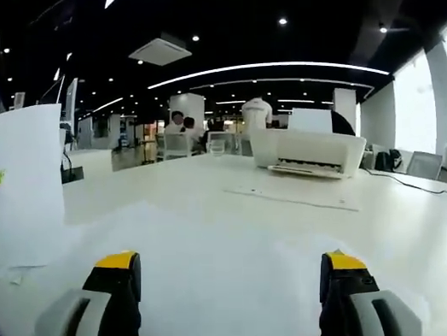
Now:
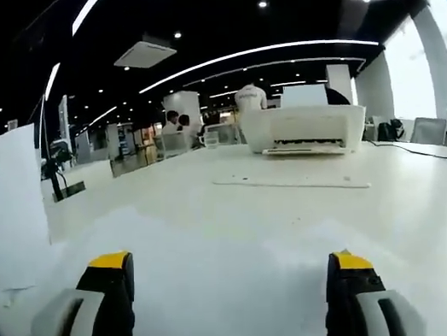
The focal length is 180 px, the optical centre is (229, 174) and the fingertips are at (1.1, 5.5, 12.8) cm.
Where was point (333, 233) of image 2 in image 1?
[328, 244]
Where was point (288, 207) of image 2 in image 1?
[290, 220]
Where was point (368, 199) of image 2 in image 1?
[360, 221]
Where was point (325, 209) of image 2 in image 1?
[322, 225]
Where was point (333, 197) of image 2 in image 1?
[329, 216]
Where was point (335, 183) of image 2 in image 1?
[332, 204]
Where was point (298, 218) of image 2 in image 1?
[298, 231]
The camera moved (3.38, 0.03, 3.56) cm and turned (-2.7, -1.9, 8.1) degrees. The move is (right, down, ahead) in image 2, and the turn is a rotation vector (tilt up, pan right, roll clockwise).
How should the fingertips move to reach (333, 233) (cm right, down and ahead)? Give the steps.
In image 1: (328, 244)
Lens distortion: too large to triangulate
Estimated depth ≈ 15.2 cm
Right of the camera ≈ 10.5 cm
Down from the camera ≈ 6.0 cm
Offset = (right, down, depth) − fingertips = (10.5, 6.0, 15.2) − (1.1, 5.5, 12.8) = (9.4, 0.5, 2.4) cm
Would the fingertips close on that exact spot? no
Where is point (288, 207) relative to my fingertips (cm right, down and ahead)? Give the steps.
In image 1: (290, 220)
Lens distortion: too large to triangulate
Estimated depth ≈ 22.5 cm
Right of the camera ≈ 7.7 cm
Down from the camera ≈ 4.3 cm
Offset = (right, down, depth) − fingertips = (7.7, 4.3, 22.5) − (1.1, 5.5, 12.8) = (6.6, -1.2, 9.7) cm
Would the fingertips close on that exact spot? no
